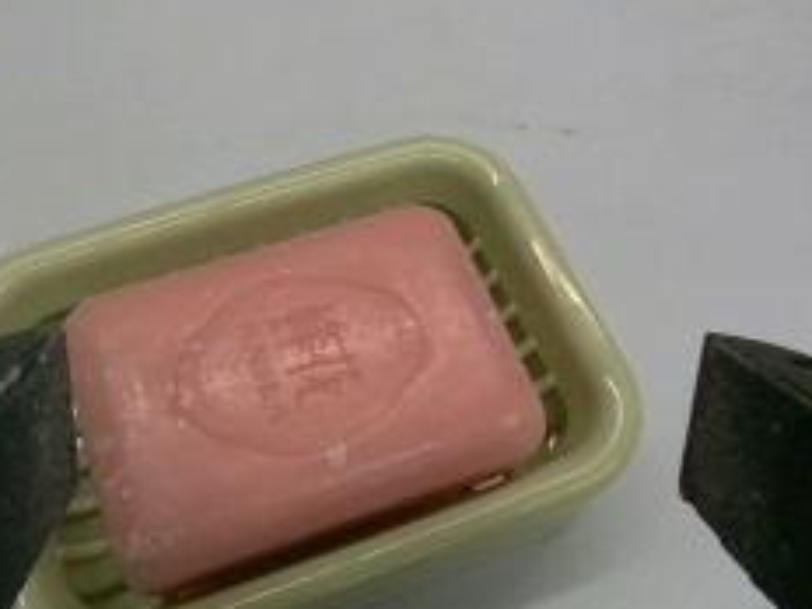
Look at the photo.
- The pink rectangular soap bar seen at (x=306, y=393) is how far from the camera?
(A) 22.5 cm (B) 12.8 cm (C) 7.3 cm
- B
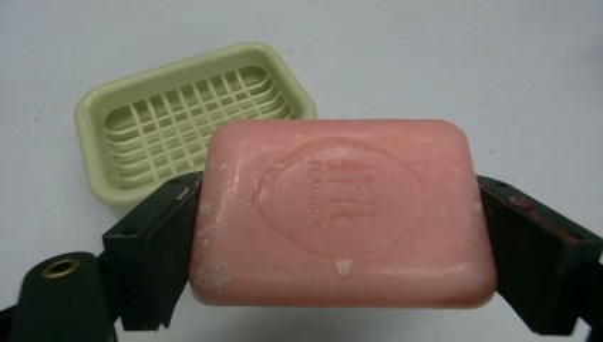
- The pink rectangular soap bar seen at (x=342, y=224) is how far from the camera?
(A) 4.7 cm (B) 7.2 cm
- B
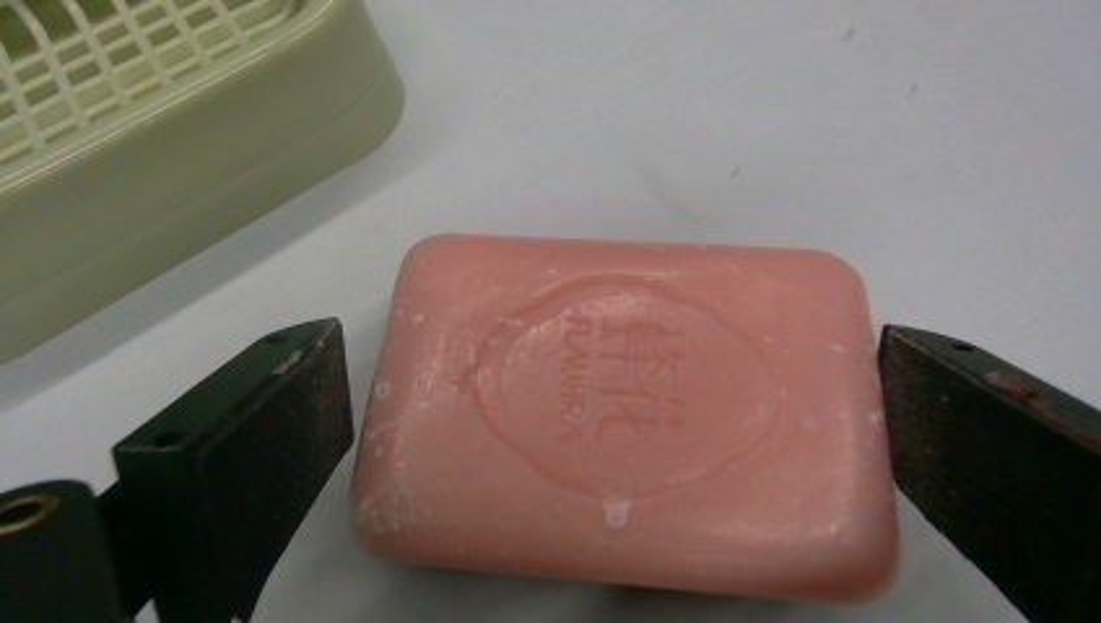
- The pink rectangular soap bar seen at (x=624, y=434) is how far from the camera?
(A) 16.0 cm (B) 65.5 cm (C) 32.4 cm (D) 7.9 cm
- D
